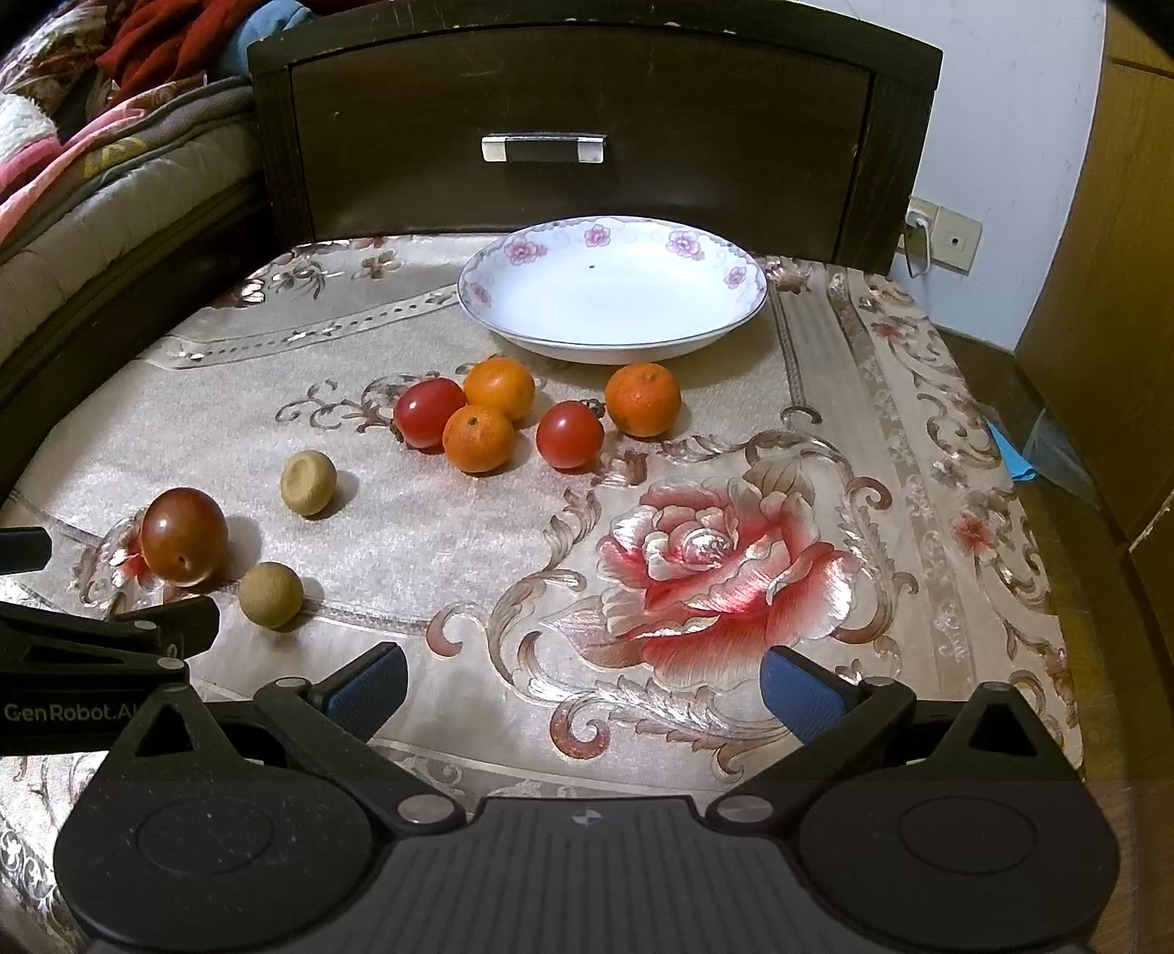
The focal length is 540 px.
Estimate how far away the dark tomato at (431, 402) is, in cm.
24.5
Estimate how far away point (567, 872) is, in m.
0.05
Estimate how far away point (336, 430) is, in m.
0.26
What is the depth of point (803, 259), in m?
0.36
